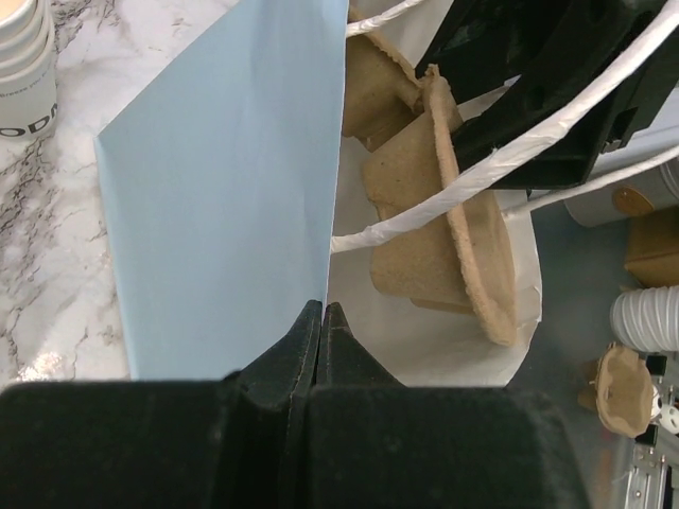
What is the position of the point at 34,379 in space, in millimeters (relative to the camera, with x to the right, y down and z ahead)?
(-234, 91, 313)

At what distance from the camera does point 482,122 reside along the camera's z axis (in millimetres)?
160

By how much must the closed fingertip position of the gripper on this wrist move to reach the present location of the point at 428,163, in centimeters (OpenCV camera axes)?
(4.0, -5.6, 1.3)

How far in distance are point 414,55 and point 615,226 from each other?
0.62 m

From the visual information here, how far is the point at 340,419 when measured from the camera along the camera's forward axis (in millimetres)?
32

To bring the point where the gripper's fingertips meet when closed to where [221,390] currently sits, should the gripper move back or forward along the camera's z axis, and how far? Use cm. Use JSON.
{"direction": "back", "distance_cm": 11.2}

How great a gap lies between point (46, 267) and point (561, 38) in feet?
1.22

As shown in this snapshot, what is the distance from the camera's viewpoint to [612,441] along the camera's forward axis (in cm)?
58.7

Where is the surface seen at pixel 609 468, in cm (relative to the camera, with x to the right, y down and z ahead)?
(37.4, 29.2, 57.5)

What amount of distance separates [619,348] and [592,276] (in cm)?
11.9

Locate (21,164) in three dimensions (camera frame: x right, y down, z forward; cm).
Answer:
(-26.1, -7.7, 33.4)

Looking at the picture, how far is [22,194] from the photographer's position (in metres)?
0.33

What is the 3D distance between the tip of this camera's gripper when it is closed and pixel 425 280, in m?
0.04

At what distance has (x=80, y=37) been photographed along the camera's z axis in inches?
14.61

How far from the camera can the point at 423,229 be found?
6.33 inches

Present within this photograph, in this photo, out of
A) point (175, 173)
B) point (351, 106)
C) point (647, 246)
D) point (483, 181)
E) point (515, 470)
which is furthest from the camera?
point (647, 246)

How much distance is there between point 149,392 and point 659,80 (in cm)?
17.4

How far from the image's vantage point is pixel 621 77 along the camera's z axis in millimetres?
117

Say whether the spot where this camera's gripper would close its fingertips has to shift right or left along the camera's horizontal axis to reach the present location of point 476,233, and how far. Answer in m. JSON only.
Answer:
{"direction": "right", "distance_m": 0.059}

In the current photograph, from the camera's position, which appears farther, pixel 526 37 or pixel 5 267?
pixel 5 267

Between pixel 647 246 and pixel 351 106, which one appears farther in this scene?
pixel 647 246

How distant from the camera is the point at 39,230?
33.1 centimetres

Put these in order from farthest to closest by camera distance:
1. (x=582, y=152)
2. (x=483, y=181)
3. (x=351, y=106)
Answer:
1. (x=351, y=106)
2. (x=582, y=152)
3. (x=483, y=181)

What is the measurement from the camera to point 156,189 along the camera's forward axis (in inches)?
10.80

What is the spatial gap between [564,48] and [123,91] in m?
0.38

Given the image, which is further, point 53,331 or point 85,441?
point 53,331
